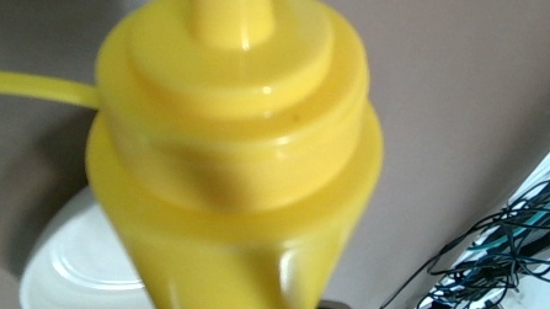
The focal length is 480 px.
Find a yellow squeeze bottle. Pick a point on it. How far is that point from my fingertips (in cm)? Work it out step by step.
Where the fingertips would meet: at (262, 282), depth ≈ 16.4 cm
Yellow squeeze bottle: at (234, 156), depth ≈ 7.0 cm
Ahead = object depth - fingertip depth = 7.0 - 16.4 = -9.4 cm
Right of the fingertips ≈ 0.2 cm
Down from the fingertips ≈ -5.3 cm
Total distance = √(ahead² + right² + down²) = √((-9.4)² + 0.2² + (-5.3)²) = 10.8 cm
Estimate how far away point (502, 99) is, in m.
0.400
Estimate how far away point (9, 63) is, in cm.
16.9
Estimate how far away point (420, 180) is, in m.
0.451
